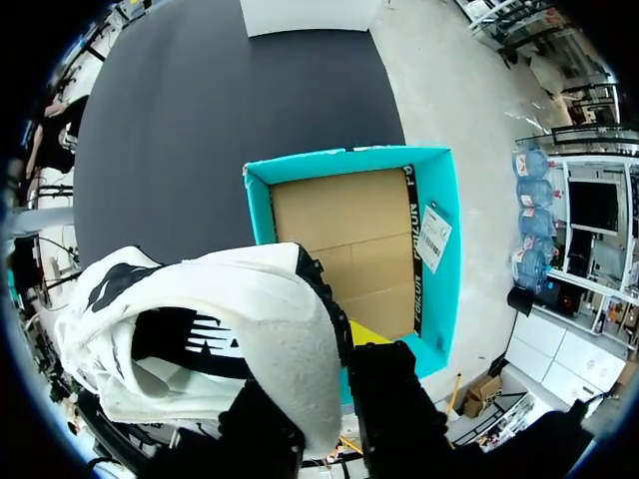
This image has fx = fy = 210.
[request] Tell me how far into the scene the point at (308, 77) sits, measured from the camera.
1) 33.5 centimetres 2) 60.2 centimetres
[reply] 1
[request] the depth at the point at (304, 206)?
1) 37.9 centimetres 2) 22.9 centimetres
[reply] 1
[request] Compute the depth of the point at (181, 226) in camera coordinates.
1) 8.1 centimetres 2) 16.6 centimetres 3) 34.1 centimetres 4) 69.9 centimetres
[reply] 3
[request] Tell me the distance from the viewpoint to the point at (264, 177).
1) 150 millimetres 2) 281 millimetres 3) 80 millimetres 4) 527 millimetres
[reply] 2
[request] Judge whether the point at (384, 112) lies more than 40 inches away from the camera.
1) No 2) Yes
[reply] 1
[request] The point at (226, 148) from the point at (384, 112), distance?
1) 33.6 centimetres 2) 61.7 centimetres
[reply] 1
